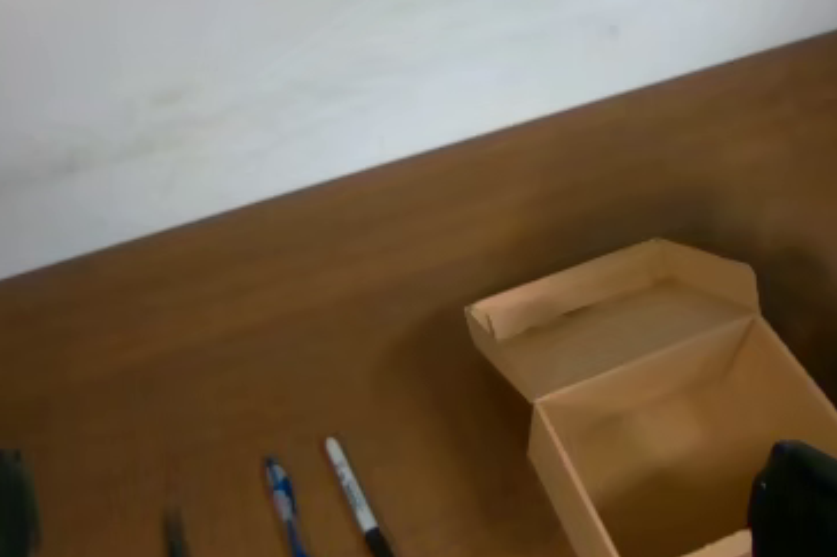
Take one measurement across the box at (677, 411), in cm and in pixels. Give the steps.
Physical size: about 26.6 cm
Edges: (604, 259), (745, 551)
Apparent size = sqrt((745 - 604)^2 + (551 - 259)^2) = 324 px
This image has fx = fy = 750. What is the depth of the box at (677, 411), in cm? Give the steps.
Depth = focal length * physical size / apparent size = 750 * 26.6 / 324 = 61.6 cm
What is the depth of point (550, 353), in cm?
60.6
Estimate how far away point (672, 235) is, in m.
0.743
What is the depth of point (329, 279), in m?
0.752
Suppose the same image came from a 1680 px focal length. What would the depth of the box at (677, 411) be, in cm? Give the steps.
Depth = focal length * physical size / apparent size = 1680 * 26.6 / 324 = 137.9 cm
